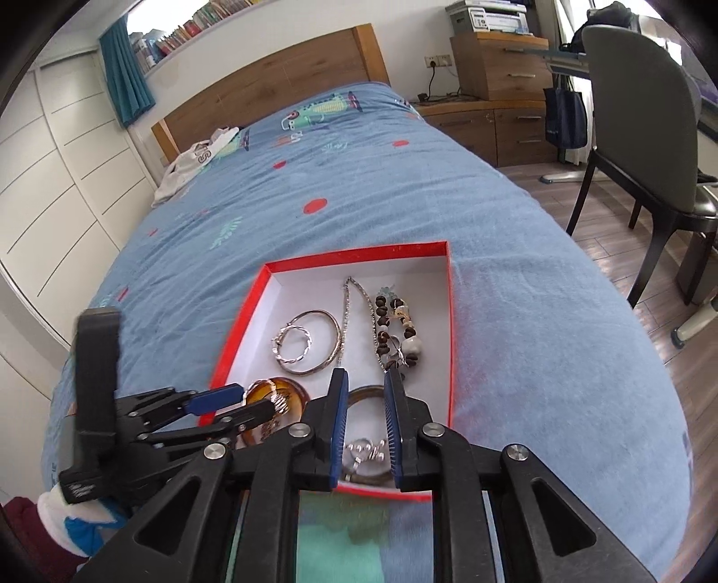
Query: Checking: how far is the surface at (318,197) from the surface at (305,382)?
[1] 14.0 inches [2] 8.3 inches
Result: 1
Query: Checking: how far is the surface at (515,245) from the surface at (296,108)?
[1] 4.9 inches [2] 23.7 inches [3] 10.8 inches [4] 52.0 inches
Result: 4
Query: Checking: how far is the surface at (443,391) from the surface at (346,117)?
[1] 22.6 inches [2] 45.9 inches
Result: 2
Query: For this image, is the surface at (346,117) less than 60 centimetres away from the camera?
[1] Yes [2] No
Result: 2
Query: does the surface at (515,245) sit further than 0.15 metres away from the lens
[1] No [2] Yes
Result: 2
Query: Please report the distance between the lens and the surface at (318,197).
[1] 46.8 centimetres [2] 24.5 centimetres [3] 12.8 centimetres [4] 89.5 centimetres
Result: 1
